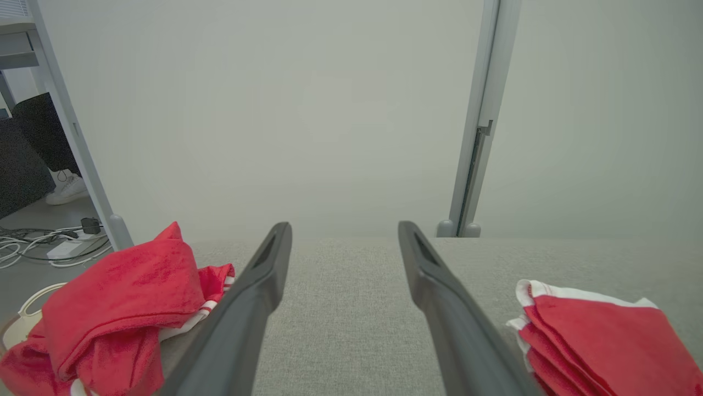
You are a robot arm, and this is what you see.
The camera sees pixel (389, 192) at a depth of 70.1 cm.
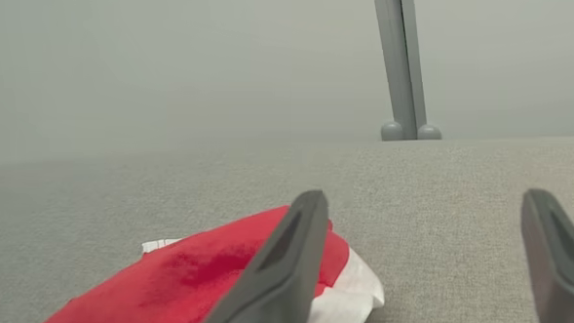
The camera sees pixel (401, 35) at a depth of 72.1 cm.
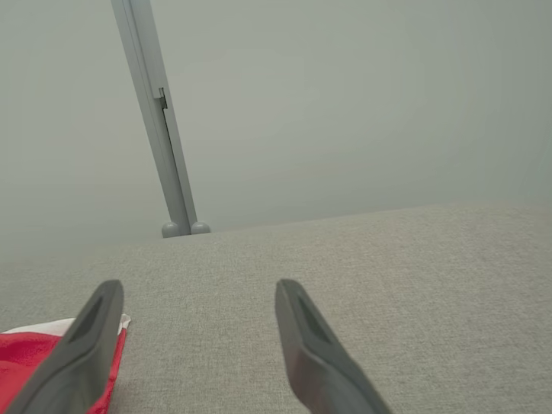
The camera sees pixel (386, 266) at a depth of 35.8 cm.
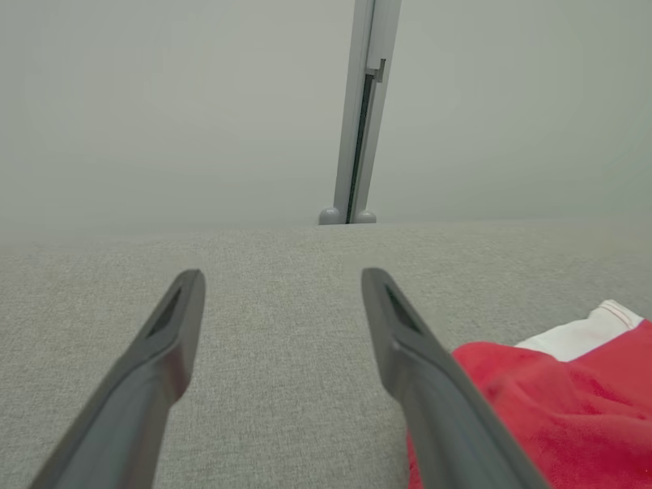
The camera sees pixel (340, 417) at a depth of 21.9 cm.
